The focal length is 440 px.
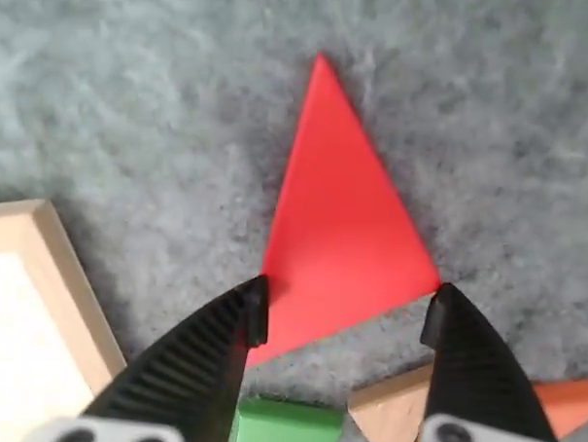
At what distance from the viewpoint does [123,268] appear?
0.411ft

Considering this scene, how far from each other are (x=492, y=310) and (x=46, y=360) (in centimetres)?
13.9

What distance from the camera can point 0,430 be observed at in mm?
162

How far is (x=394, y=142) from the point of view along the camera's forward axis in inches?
4.10

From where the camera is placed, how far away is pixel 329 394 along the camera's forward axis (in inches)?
5.87

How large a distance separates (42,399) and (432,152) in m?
0.150

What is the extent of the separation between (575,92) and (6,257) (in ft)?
0.480

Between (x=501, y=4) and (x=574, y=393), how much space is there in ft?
0.389

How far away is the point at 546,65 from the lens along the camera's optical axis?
3.73 inches

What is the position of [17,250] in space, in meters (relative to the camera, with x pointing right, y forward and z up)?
(-0.071, 0.113, -0.008)

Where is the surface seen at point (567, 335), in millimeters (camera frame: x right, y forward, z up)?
(81, 133, -34)

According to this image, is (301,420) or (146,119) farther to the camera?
(301,420)

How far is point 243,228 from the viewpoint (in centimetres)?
11.7

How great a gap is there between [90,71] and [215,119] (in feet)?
0.095

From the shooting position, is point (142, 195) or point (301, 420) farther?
point (301, 420)

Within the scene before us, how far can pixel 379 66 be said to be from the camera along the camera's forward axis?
0.096m

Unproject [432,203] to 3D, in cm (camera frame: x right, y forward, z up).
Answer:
(3.5, 11.2, 0.4)

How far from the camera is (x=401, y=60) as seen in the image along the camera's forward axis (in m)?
0.095

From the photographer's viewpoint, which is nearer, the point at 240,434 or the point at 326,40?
the point at 326,40

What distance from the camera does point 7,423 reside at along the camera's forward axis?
0.160 metres

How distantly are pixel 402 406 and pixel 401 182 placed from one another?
0.243 ft
